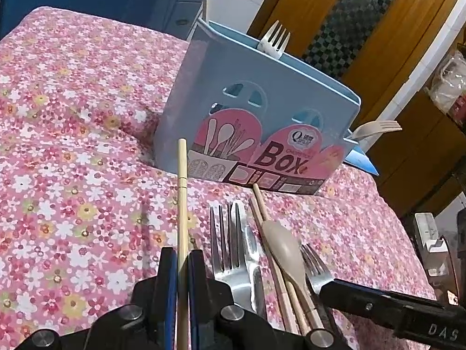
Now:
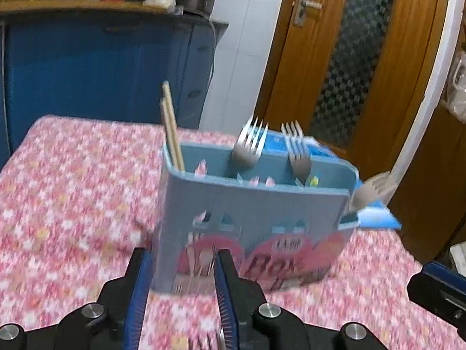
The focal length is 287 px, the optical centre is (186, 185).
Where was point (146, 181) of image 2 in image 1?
[149, 71]
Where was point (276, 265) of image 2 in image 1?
[285, 159]
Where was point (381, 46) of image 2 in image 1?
[377, 21]
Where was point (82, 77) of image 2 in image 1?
out of view
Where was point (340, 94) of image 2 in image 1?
[327, 54]
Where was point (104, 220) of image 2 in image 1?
[108, 96]
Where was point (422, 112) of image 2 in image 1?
[403, 92]
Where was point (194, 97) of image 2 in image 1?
[181, 25]
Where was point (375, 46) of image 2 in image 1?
[371, 19]
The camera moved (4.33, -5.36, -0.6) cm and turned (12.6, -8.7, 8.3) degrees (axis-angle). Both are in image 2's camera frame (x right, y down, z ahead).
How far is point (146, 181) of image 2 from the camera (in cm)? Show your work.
In image 1: (149, 71)
Lens distortion: too large to triangulate
Estimated depth ≈ 36.0 cm
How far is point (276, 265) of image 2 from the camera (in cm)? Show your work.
In image 1: (285, 159)
Lens distortion: too large to triangulate
Estimated depth ≈ 22.6 cm
